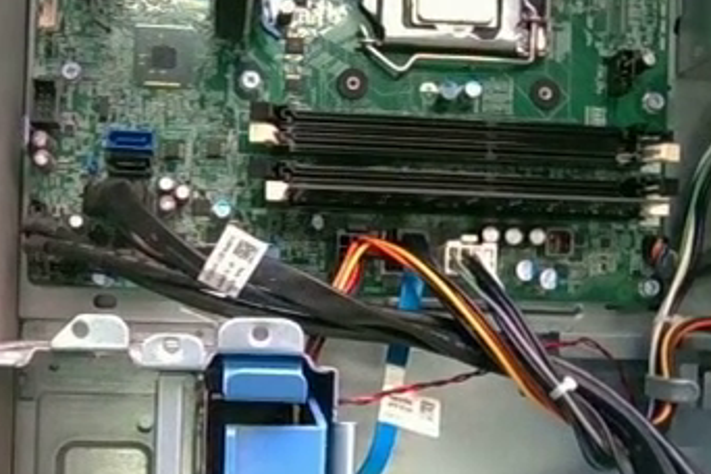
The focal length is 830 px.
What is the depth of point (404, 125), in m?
0.305
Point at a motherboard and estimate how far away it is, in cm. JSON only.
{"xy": [327, 28], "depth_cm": 30.9}
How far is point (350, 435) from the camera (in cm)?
18.0
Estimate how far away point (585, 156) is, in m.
0.309
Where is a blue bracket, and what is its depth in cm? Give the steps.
Position in the image: (273, 460)
Opposite edges: (223, 455), (327, 455)
Size in pixels = 327 - 223 = 104 px
Actual size ~ 2.1 cm
Depth = focal length * actual size / size in pixels = 830 * 2.1 / 104 = 16.8 cm
